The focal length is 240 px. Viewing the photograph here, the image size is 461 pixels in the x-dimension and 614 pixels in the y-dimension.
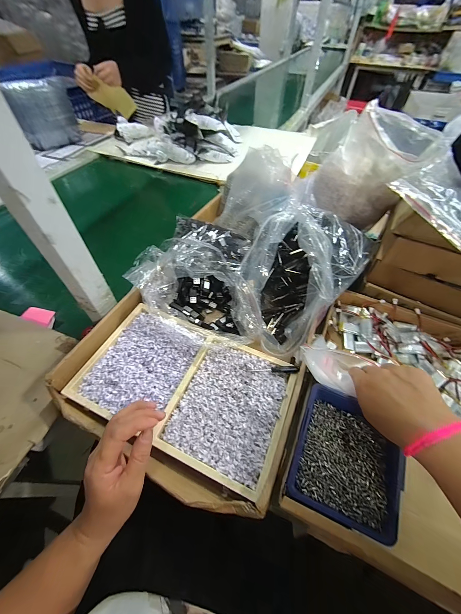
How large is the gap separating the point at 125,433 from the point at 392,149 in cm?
60.1

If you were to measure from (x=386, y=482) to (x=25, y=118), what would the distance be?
1549 mm

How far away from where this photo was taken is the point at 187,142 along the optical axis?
35.10 inches

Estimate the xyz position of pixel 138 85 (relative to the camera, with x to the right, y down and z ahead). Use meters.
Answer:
(-0.460, -1.111, 1.188)

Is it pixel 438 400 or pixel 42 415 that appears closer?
pixel 438 400

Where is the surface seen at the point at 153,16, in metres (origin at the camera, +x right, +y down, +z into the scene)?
(-0.339, -1.274, 1.039)

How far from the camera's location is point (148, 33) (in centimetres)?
107.2

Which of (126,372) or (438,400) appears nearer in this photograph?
(438,400)

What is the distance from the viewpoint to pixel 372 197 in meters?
0.49

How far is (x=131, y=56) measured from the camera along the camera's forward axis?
1.10 metres

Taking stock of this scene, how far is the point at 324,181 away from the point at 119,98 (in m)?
1.11

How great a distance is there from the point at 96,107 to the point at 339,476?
2133 mm

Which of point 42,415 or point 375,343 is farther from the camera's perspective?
point 375,343

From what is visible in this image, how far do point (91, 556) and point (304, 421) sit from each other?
0.891 ft

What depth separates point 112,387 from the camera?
0.37 meters

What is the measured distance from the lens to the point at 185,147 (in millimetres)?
904

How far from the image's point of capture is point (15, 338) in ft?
1.49

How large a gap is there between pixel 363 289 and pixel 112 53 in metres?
1.52

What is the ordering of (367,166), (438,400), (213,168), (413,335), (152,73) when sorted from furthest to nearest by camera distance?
(152,73) > (213,168) > (367,166) > (413,335) > (438,400)

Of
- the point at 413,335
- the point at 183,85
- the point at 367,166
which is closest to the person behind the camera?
the point at 413,335

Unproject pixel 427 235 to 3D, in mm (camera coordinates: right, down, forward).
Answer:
(317, -115, 381)

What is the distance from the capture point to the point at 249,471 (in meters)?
0.31

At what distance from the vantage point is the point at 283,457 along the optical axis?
0.30 m
